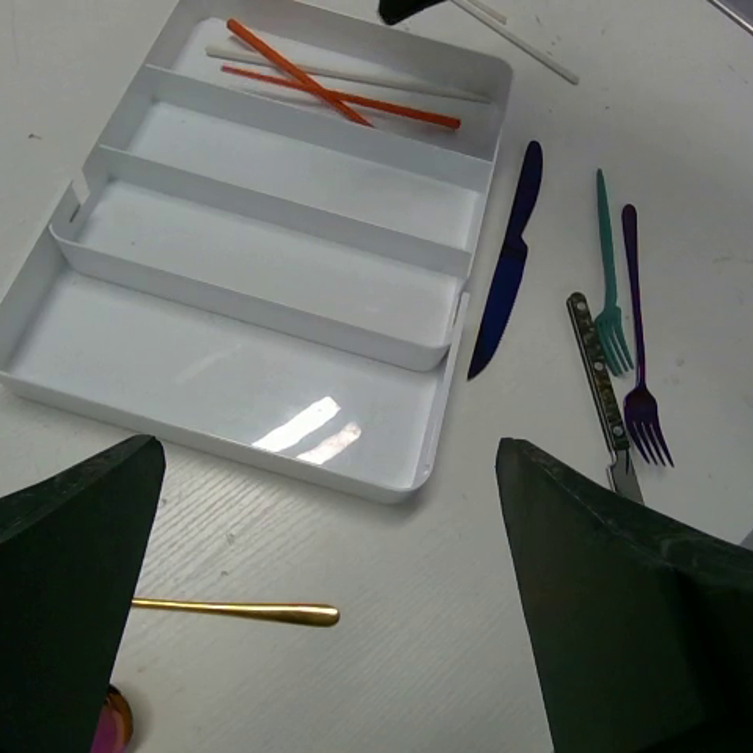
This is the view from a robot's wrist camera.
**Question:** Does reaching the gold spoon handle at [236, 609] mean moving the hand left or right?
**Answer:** Left.

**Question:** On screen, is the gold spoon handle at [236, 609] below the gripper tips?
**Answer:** Yes.

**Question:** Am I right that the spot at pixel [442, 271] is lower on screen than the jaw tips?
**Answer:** No.

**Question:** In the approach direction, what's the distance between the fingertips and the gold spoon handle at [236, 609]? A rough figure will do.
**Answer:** 0.04 m.

